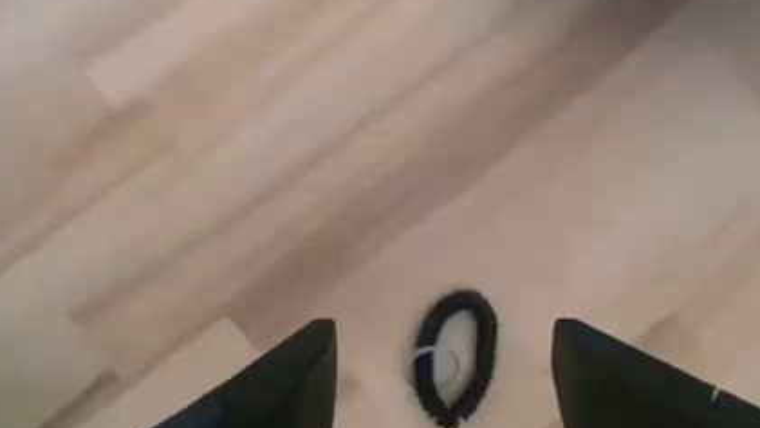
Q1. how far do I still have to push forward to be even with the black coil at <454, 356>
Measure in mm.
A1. 140 mm

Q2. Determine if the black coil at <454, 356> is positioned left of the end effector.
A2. Nope

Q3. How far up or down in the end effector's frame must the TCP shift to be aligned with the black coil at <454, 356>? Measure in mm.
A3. Down: 84 mm

